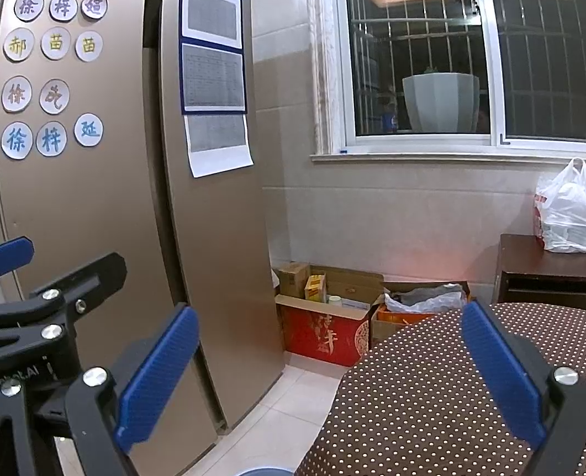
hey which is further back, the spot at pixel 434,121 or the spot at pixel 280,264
the spot at pixel 280,264
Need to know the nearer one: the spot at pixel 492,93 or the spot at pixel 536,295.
the spot at pixel 536,295
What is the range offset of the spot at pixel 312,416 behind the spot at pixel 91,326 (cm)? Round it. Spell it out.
fifty-one centimetres
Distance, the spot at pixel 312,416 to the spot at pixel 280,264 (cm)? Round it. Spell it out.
seventy-eight centimetres
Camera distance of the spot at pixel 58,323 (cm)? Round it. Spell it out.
nine centimetres
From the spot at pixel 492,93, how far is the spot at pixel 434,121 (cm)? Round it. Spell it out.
thirty-two centimetres
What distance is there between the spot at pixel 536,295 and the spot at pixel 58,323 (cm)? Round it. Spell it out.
one hundred two centimetres
